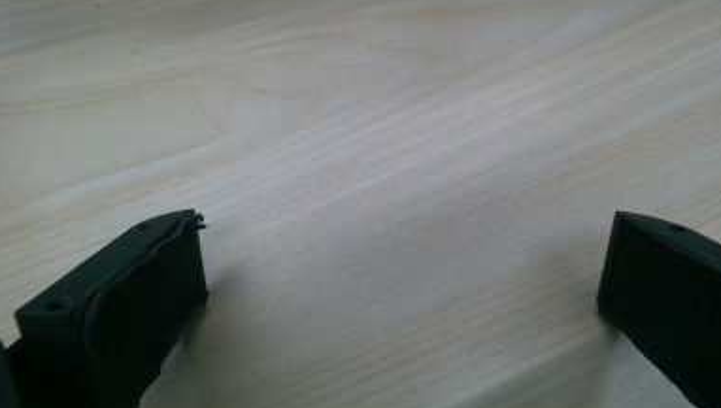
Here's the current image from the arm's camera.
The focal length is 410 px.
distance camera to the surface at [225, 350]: 92 millimetres
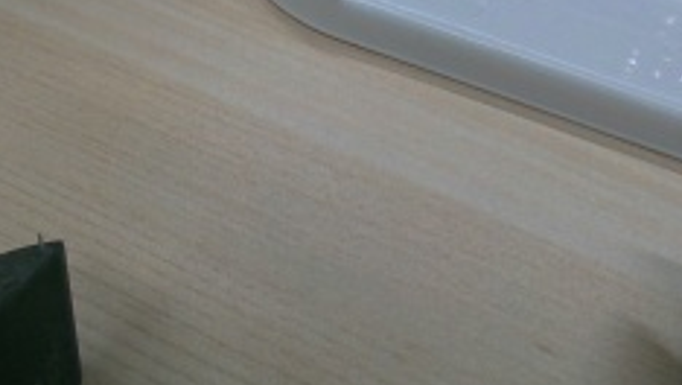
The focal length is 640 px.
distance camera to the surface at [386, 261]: 107 millimetres
